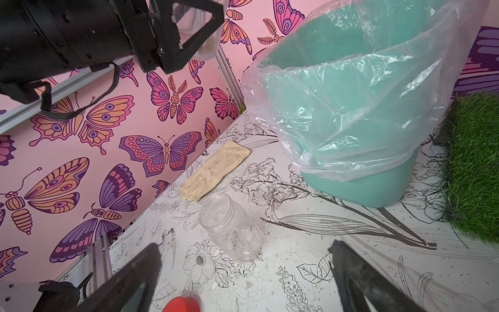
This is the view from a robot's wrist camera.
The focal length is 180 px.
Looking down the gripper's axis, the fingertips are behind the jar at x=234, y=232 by 0.14 meters.
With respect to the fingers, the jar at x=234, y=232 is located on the left.
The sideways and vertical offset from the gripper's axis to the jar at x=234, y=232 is 0.02 meters left and 0.15 meters down.
